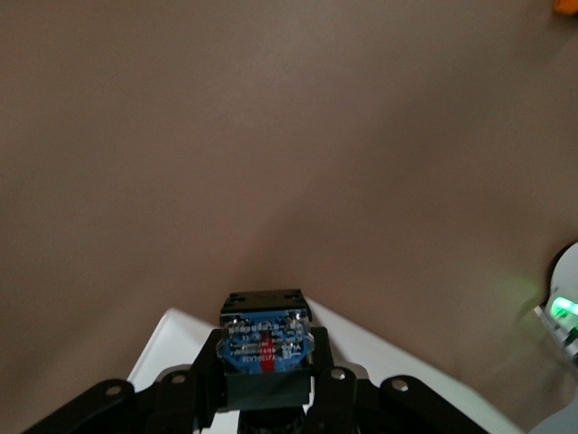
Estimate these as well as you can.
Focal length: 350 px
The surface at <517, 284> appears at a camera distance of 60 centimeters.
The button near <266, 348> appears at a camera distance of 13 centimeters.
The surface at <554, 61> appears at a camera distance of 55 centimeters.
The surface at <38, 149> appears at a camera distance of 43 centimeters.
The surface at <346, 420> appears at a camera distance of 9 centimeters.
The surface at <57, 173> appears at a camera distance of 44 centimeters.
From where the picture was taken, the surface at <241, 99> is about 47 centimeters away.
